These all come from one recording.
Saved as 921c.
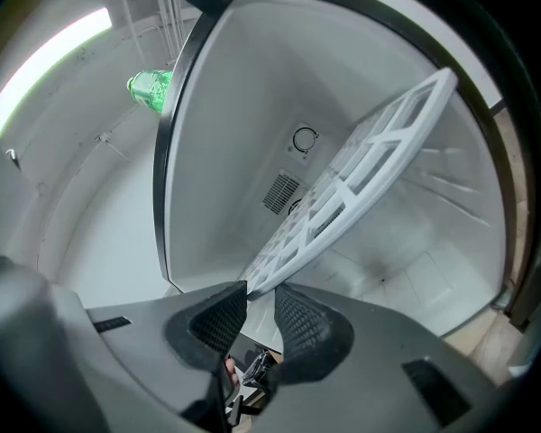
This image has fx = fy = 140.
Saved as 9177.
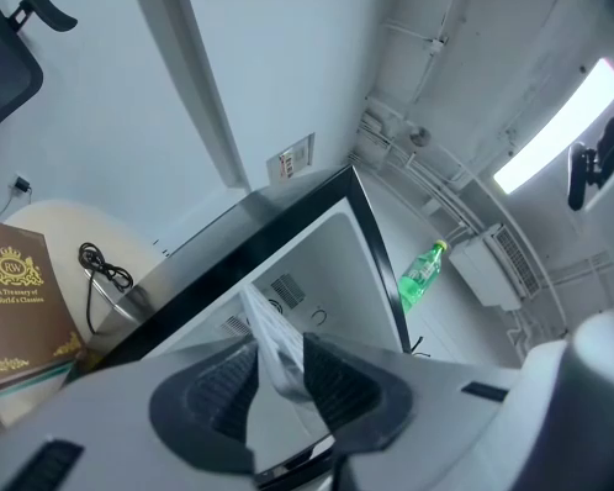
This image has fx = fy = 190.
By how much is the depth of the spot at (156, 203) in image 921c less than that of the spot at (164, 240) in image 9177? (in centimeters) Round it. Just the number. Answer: 111
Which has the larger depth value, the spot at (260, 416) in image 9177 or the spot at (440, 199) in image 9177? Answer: spot at (440, 199) in image 9177
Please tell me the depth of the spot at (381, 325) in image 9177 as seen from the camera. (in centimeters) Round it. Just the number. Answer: 28
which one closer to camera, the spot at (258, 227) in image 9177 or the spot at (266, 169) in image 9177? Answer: spot at (258, 227) in image 9177
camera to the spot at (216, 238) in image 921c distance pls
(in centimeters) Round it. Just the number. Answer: 28
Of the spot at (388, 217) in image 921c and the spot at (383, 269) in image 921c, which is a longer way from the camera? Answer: spot at (383, 269) in image 921c
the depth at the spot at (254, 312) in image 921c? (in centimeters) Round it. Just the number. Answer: 25
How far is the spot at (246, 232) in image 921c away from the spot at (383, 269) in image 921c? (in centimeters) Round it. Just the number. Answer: 37
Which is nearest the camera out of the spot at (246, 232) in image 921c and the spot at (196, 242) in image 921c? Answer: spot at (196, 242) in image 921c
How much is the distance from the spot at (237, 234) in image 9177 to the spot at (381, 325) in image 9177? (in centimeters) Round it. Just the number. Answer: 26
